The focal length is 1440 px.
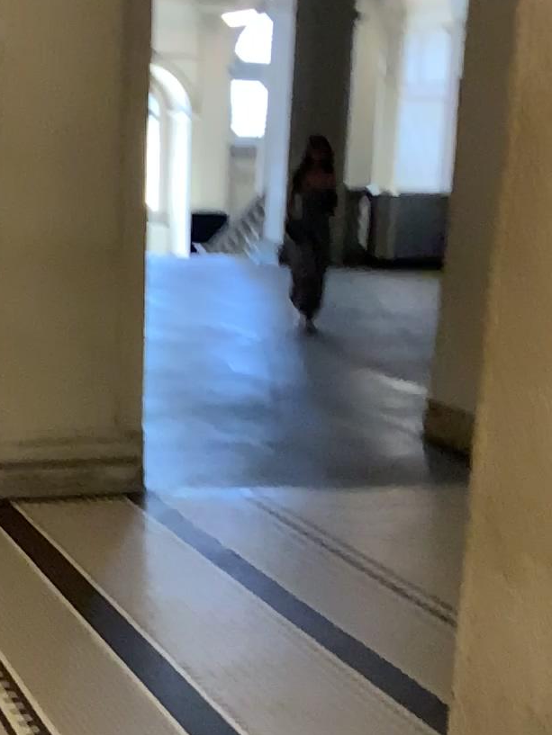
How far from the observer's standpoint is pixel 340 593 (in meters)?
4.49

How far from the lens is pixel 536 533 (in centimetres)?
189

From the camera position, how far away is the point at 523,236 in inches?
74.8

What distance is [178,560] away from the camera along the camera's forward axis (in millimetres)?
4852
